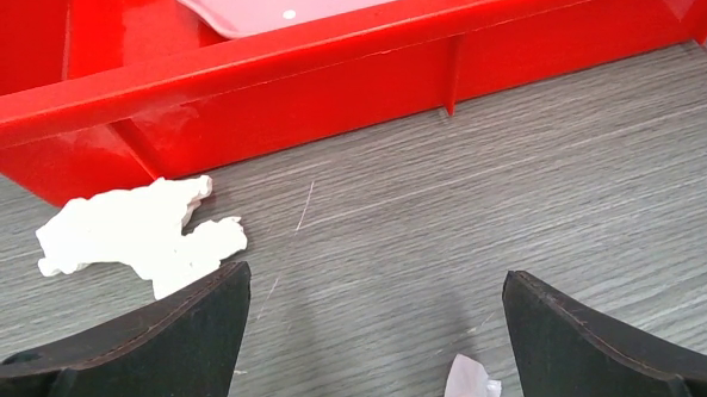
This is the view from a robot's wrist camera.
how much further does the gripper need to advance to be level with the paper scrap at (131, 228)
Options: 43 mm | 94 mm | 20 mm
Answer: 43 mm
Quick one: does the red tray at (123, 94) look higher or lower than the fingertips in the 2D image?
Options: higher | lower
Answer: higher
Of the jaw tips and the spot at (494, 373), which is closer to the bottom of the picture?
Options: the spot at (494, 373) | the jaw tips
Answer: the spot at (494, 373)
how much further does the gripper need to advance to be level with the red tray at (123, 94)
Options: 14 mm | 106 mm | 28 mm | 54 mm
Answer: 54 mm
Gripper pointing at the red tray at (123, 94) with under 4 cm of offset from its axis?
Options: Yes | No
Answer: No
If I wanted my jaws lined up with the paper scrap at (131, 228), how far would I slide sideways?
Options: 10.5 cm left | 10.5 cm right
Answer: 10.5 cm left
